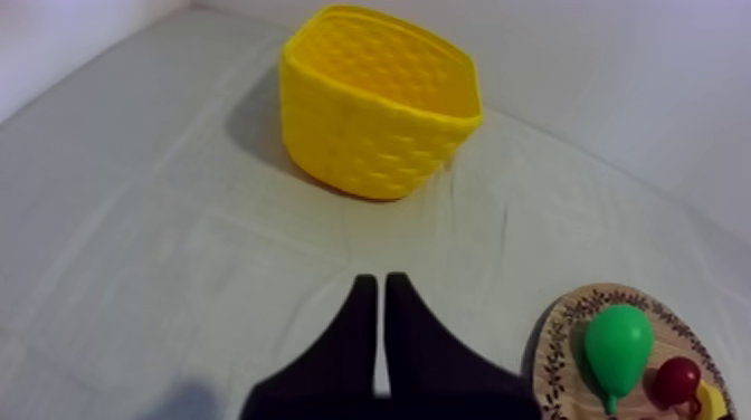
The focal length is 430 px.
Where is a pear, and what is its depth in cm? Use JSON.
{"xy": [616, 345], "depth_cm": 32.3}
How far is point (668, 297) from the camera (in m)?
0.458
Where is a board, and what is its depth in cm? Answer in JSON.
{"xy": [557, 356], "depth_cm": 34.8}
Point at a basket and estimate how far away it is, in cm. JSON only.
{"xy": [378, 105], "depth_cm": 34.0}
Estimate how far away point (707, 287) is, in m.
0.506
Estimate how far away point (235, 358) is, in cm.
27.8
